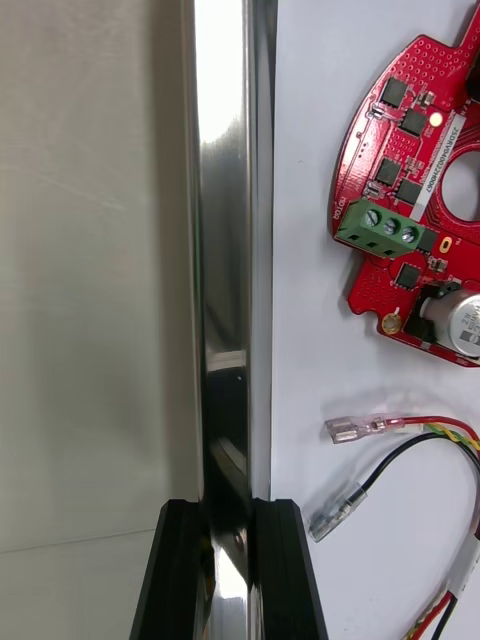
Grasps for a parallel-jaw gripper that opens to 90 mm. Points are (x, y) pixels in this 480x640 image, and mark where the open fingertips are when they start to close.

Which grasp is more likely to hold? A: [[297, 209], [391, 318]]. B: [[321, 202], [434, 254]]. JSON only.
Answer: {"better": "B", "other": "slips"}

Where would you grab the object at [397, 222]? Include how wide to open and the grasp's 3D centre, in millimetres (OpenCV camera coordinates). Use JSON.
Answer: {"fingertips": [[328, 171], [425, 277]], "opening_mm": 45, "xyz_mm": [42, -26, 112]}

